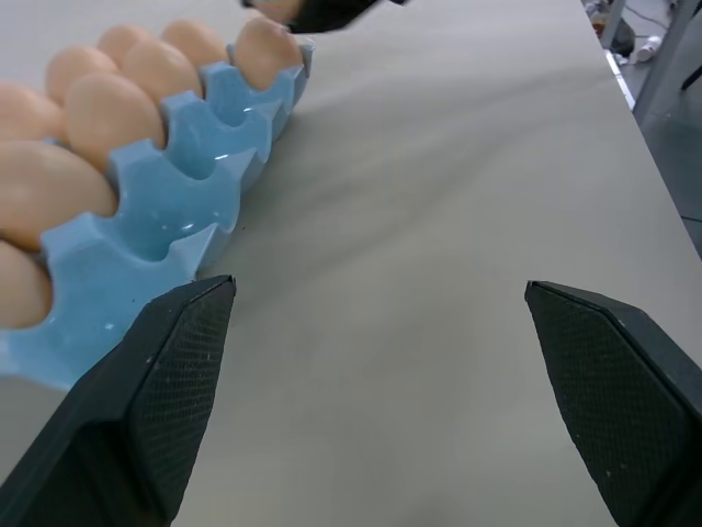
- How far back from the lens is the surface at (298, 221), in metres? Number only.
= 0.200
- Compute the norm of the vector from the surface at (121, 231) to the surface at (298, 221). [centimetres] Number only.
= 7.8
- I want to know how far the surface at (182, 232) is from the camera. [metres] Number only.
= 0.161
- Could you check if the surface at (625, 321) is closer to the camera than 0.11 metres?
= yes
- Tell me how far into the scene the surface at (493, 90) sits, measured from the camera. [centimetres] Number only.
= 28.1
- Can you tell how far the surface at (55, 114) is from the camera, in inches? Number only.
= 6.4
